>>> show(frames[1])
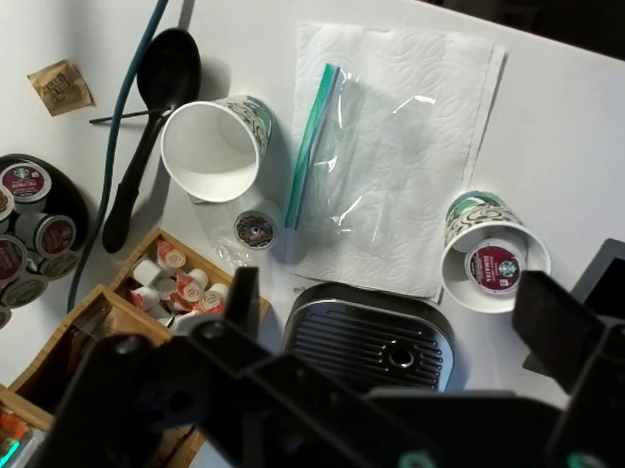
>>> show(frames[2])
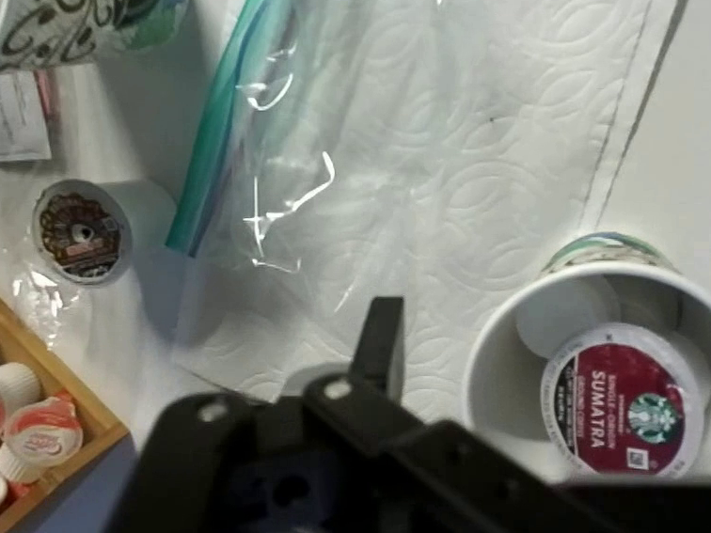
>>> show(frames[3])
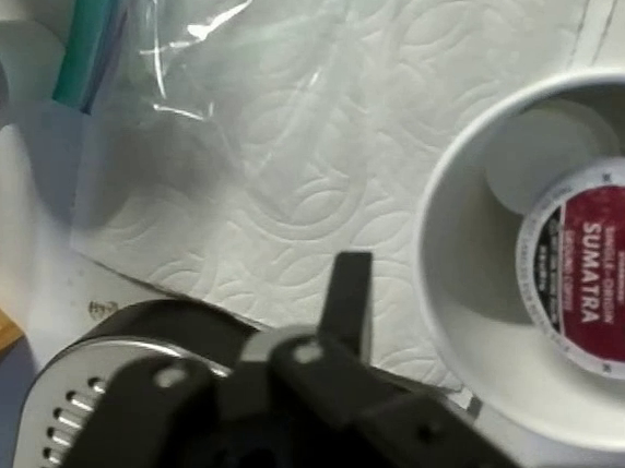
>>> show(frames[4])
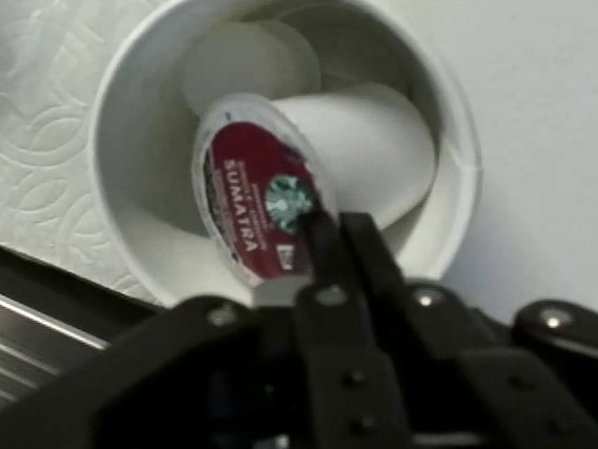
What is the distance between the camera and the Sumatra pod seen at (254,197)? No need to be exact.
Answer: 18 cm
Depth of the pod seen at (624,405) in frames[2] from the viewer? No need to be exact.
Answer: 20 cm
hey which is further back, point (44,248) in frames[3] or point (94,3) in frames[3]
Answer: point (44,248) in frames[3]
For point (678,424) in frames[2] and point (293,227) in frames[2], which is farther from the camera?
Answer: point (293,227) in frames[2]
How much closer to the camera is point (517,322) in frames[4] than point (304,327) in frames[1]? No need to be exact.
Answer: 45 cm
